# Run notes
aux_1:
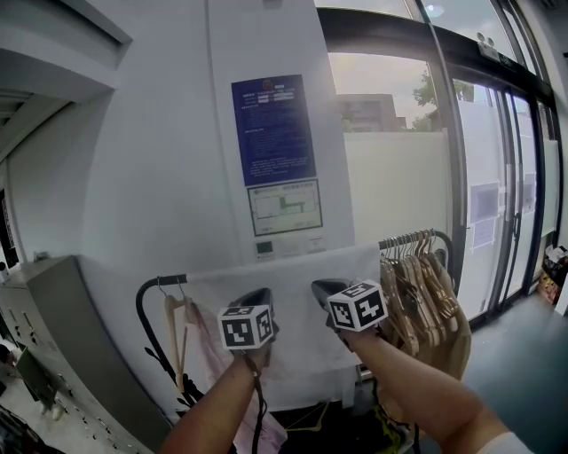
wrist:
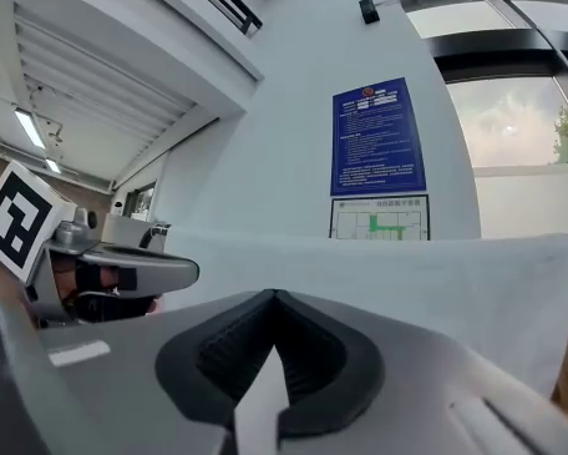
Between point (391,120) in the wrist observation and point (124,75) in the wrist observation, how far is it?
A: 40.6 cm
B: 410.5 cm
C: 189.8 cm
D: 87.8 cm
C
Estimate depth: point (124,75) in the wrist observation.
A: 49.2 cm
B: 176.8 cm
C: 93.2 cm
C
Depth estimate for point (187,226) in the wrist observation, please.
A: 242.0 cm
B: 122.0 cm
B
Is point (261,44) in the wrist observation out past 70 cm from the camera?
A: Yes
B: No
A
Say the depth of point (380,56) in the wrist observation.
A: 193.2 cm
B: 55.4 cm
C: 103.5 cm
B
